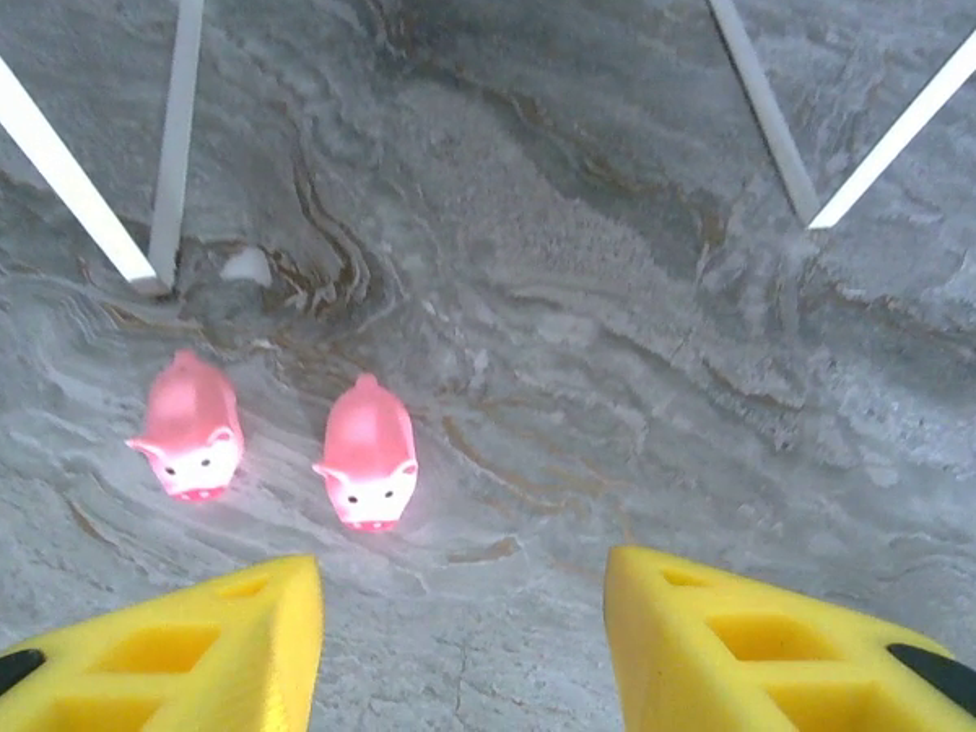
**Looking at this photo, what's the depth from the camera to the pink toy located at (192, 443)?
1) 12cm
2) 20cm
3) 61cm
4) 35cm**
2)

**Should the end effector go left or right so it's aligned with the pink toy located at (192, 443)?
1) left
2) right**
1)

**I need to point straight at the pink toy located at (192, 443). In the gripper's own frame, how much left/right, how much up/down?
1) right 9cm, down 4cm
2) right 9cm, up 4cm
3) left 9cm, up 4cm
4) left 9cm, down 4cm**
4)

